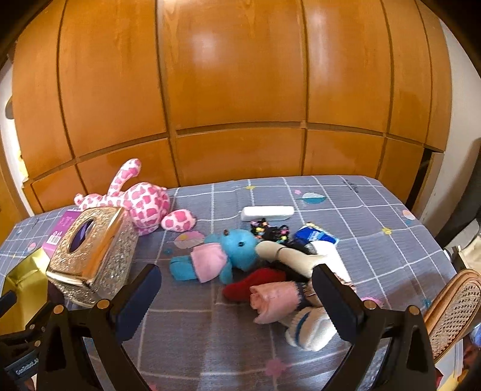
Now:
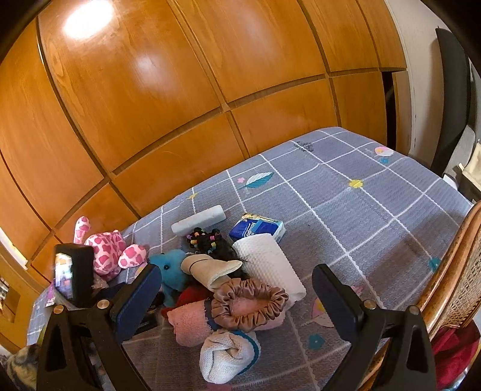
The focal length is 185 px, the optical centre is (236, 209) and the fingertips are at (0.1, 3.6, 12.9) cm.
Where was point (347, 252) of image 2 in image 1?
[376, 276]
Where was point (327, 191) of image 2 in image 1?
[366, 228]
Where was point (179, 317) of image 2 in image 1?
[274, 292]
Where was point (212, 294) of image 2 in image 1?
[306, 278]
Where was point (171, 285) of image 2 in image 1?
[237, 262]
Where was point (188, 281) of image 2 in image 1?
[258, 263]
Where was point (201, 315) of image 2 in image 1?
[295, 293]
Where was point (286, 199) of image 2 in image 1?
[336, 222]
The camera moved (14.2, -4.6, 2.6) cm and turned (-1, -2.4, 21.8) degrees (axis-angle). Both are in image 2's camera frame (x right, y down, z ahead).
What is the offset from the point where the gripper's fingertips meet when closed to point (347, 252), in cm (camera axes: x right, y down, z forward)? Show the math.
Same point in image 1: (376, 276)
Lens distortion: too large to triangulate
Estimated depth ~ 21.3 cm
Right of the camera ~ 15.1 cm
Down from the camera ~ 5.8 cm
Offset = (right, down, depth) - fingertips = (15.1, 5.8, 21.3) - (0.1, 3.6, 12.9) = (15.0, 2.2, 8.4) cm
Between the fingers? no
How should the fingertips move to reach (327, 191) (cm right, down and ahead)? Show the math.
Same point in image 1: (366, 228)
Lens distortion: too large to triangulate
Estimated depth ~ 31.0 cm
Right of the camera ~ 16.7 cm
Down from the camera ~ -3.4 cm
Offset = (right, down, depth) - fingertips = (16.7, -3.4, 31.0) - (0.1, 3.6, 12.9) = (16.6, -7.0, 18.1) cm
Between the fingers? no
